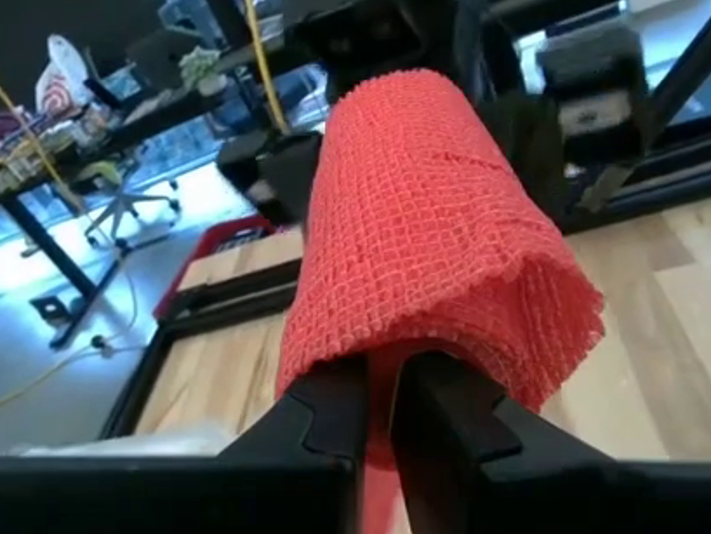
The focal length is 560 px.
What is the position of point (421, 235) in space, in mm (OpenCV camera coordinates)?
(12, -6, 103)

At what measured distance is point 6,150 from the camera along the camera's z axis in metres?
2.06

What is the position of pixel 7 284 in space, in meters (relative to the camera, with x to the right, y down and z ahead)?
(-2.292, 0.115, 3.527)

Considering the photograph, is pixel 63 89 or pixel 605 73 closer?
pixel 605 73

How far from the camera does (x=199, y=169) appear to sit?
3560mm

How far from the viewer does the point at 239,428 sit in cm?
54.6

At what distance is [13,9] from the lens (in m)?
2.95

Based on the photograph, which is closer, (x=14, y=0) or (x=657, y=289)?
(x=657, y=289)

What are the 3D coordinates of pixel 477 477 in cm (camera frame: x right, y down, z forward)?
(1.2, 2.2, 5.9)

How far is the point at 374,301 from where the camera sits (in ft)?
0.30

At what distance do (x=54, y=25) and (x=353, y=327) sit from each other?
11.902ft

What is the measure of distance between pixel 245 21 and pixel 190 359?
60.2 centimetres

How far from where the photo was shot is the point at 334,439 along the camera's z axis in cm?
6.4

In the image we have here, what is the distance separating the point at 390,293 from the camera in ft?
0.31

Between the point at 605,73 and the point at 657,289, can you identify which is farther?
the point at 657,289

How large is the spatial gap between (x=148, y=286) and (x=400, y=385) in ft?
9.18

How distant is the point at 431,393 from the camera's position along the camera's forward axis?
0.08 m

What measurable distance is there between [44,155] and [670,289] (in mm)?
2082

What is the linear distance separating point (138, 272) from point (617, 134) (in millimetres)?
2923

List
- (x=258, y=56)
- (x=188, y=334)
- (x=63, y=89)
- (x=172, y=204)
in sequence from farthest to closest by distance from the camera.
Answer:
1. (x=172, y=204)
2. (x=63, y=89)
3. (x=258, y=56)
4. (x=188, y=334)

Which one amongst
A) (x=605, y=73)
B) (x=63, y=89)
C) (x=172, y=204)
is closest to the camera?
(x=605, y=73)

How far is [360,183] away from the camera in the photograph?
0.12 metres

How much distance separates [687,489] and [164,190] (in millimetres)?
3711
